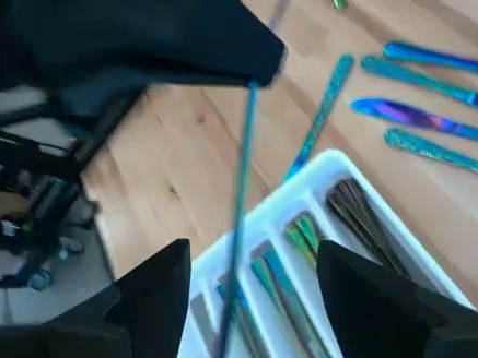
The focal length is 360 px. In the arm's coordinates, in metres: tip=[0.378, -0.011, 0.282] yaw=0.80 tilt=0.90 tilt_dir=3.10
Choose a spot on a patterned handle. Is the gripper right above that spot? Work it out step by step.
Patterned handle: pixel (380, 67)
Spot straight below the gripper: (437, 277)
Offset right in the image: about -0.025 m
Offset up in the image: about 0.227 m
Image right, in the arm's axes = (cos(yaw), sin(yaw)) = (cos(0.80), sin(0.80)) = (0.697, 0.717)
Image up, in the arm's axes = (-sin(yaw), cos(yaw)) = (-0.717, 0.697)
Move = offset right * image right + offset up * image up = -0.025 * (0.697, 0.717) + 0.227 * (-0.717, 0.697) = (-0.180, 0.140) m
Target = tip + move = (0.378, -0.011) + (-0.180, 0.140) = (0.198, 0.129) m
Distance to move = sqrt((-0.180)^2 + 0.140^2) = 0.228 m
Lined up (within 0.02 m)? 0.228 >= 0.02, so no
